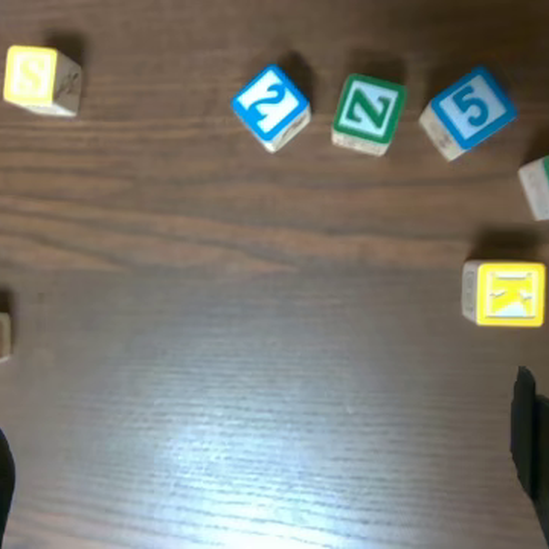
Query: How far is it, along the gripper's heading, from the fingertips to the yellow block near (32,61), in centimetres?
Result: 22.2 centimetres
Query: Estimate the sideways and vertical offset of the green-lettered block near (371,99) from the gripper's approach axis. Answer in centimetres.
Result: 6.0 centimetres right and 4.8 centimetres up
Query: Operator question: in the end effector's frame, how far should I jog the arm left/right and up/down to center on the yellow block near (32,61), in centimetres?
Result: 11.9 centimetres left and 6.4 centimetres up
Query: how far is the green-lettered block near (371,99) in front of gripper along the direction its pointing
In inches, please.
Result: 7.3 inches
